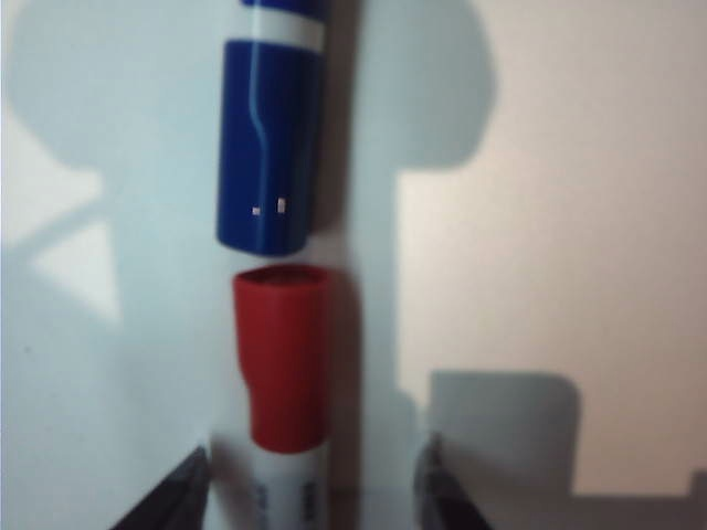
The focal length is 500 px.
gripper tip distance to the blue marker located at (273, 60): 71 millimetres
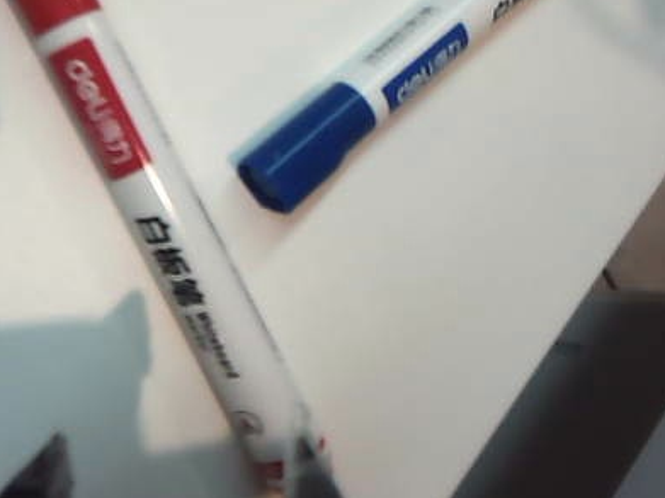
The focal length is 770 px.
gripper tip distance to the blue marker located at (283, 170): 82 millimetres
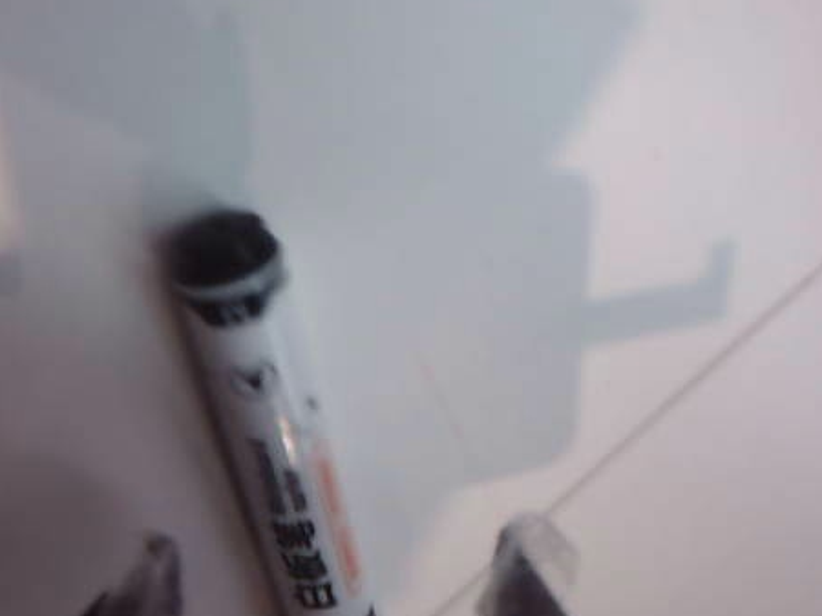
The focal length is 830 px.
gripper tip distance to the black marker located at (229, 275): 42 millimetres
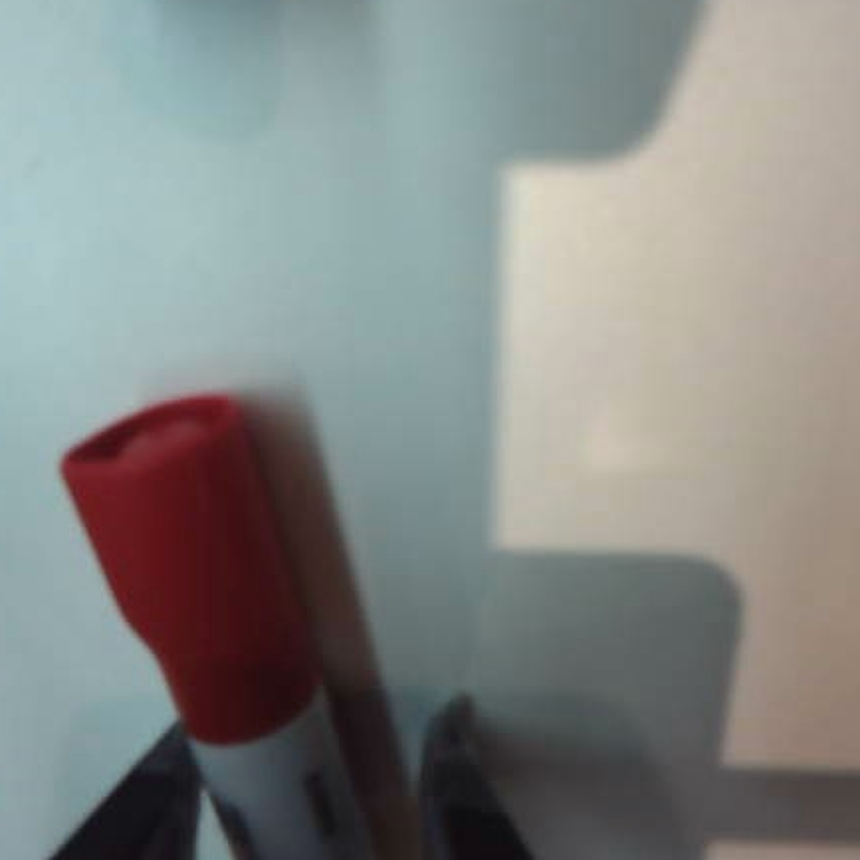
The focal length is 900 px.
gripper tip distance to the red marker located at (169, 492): 38 millimetres
